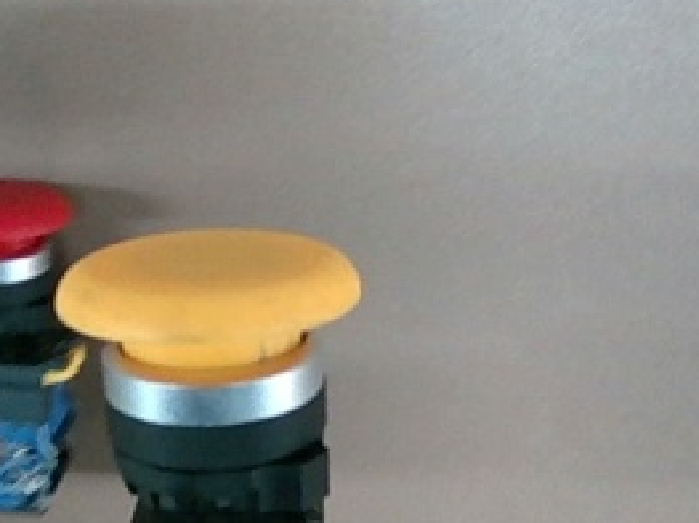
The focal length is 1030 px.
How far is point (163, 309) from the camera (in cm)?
12.5
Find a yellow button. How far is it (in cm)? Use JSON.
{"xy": [195, 298], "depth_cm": 12.6}
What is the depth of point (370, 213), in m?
0.261
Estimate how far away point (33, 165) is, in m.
0.260
